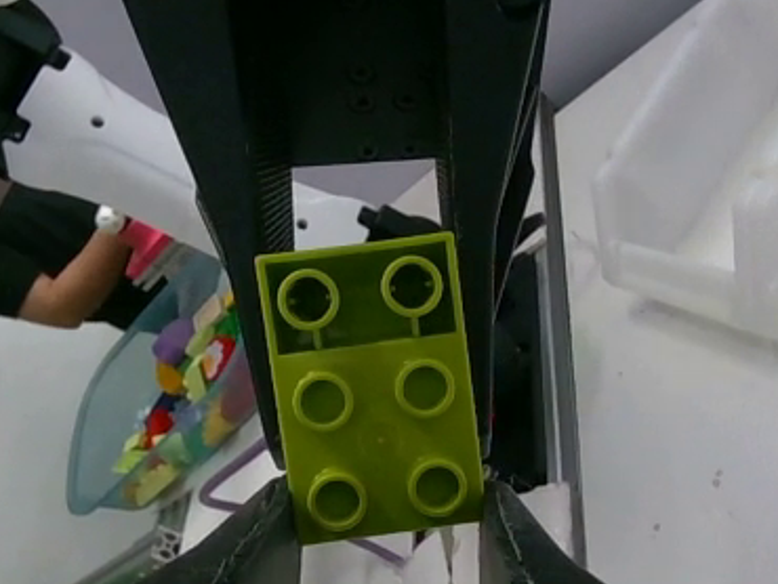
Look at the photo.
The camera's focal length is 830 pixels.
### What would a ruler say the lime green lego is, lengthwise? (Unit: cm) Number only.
4.5

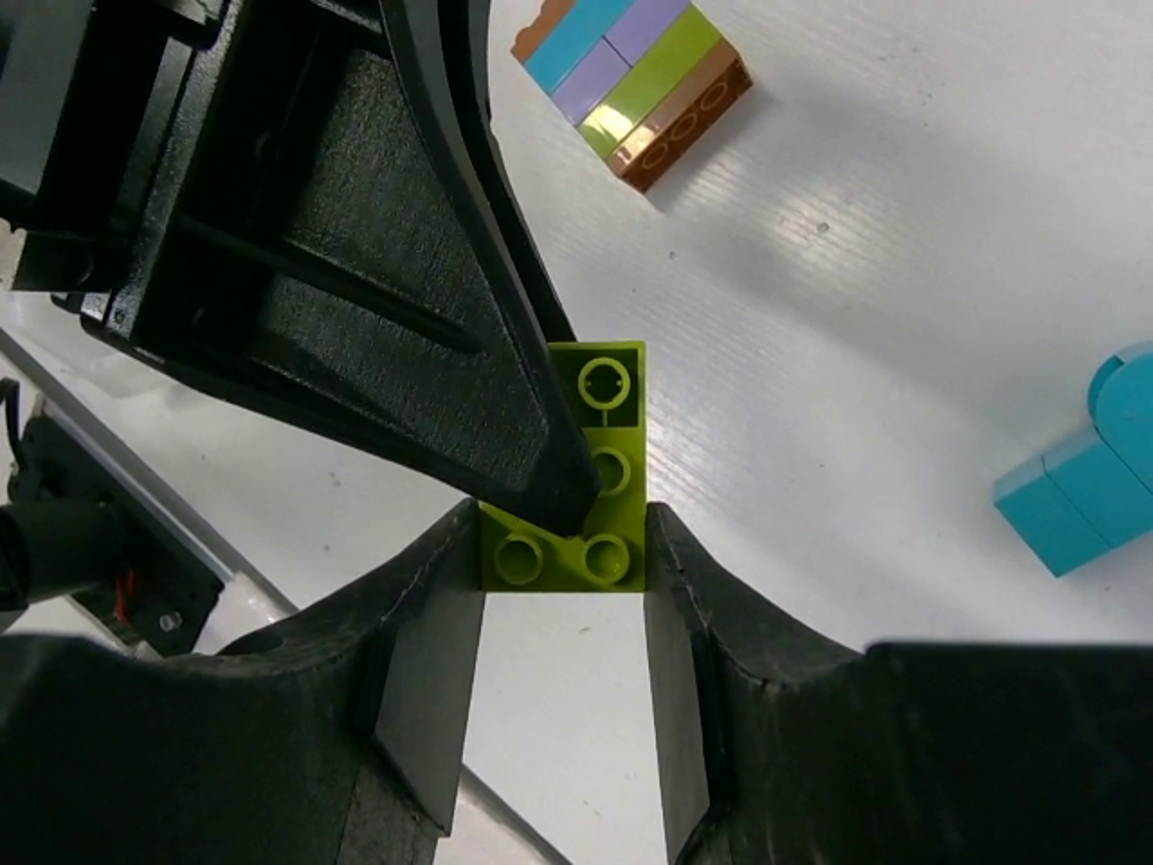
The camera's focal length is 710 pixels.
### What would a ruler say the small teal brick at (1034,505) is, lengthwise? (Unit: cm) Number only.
3.7

